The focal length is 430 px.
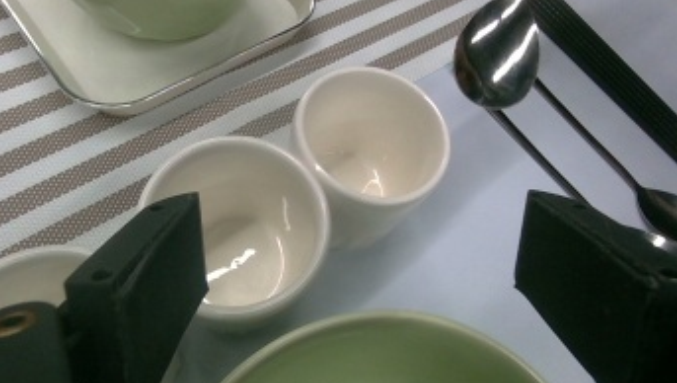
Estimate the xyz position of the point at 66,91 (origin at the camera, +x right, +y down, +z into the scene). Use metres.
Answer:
(-0.129, -0.047, 0.196)

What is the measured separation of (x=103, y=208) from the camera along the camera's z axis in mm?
197

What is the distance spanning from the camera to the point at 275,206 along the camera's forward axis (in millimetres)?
182

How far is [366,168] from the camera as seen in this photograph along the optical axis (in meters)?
0.229

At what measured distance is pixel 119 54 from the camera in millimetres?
229

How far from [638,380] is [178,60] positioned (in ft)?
0.782

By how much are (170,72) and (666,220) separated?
29.9 cm

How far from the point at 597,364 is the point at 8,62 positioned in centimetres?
27.7

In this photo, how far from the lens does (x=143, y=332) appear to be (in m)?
0.066

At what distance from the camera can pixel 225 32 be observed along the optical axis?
9.83 inches

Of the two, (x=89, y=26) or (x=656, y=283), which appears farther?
(x=89, y=26)

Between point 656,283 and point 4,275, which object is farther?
point 4,275

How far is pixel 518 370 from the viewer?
4.79 inches

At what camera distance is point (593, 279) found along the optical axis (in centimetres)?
7.8

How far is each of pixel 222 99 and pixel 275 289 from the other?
0.110 meters

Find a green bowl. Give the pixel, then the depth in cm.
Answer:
[385, 376], 14.4 cm

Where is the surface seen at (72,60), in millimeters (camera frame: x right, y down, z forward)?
(-142, -70, 221)

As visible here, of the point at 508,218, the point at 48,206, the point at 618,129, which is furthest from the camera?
the point at 618,129
